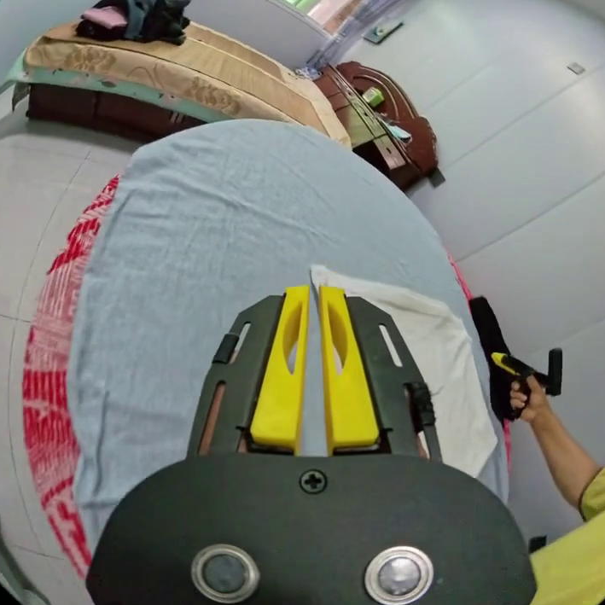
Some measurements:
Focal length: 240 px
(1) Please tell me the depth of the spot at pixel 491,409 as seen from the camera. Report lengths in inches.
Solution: Approx. 25.5 in
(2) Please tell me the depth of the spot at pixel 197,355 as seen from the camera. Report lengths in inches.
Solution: Approx. 7.3 in
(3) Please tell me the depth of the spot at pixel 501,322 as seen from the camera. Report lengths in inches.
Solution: Approx. 38.0 in
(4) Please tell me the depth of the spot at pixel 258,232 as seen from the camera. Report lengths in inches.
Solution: Approx. 11.2 in
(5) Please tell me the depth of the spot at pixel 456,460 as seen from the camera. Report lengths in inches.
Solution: Approx. 14.5 in
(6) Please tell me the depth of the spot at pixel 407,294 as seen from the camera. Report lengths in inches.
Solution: Approx. 18.6 in
